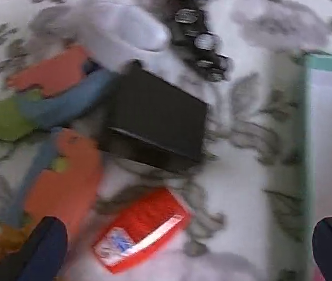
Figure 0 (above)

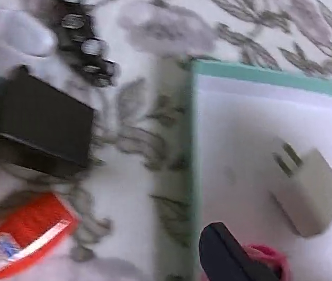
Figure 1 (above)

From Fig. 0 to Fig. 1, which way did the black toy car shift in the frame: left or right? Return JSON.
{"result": "left"}
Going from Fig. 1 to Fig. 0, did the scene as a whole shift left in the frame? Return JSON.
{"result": "no"}
